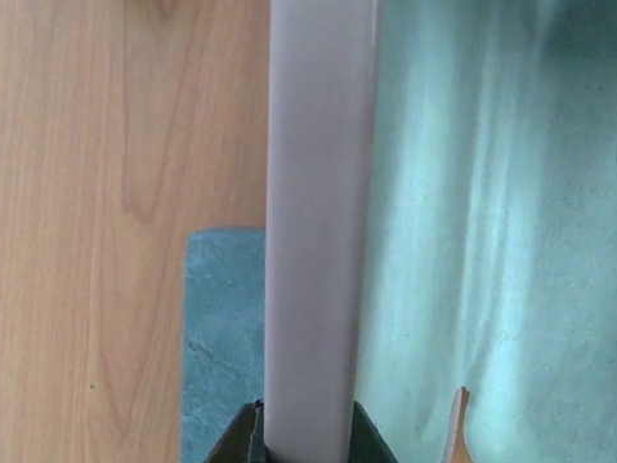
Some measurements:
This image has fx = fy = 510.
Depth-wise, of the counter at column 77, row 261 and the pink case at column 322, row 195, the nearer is the pink case.
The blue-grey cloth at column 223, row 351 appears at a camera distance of 16.4 cm.
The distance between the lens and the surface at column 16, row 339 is 29.1 cm.
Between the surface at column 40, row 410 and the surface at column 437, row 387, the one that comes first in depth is the surface at column 437, row 387.
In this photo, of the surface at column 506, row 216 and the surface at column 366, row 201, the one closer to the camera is the surface at column 366, row 201.
